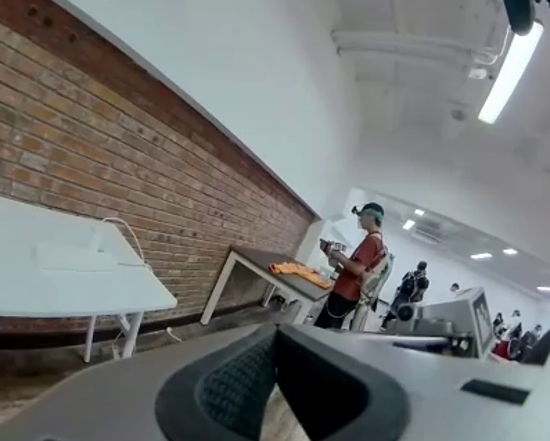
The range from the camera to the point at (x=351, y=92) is 7 feet.
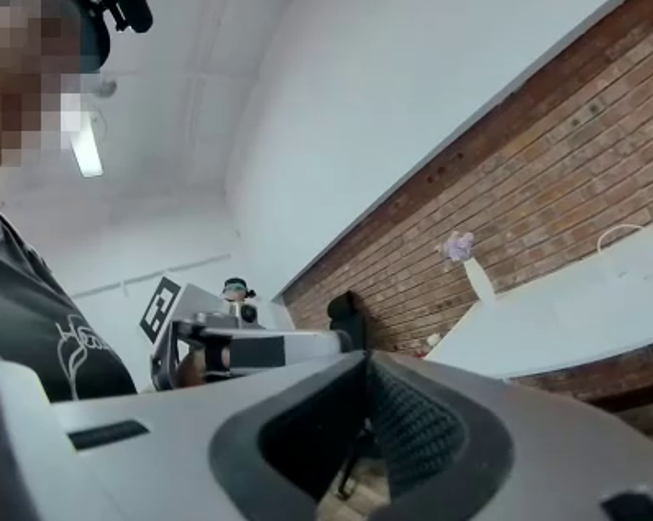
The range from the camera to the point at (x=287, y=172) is 6 feet.
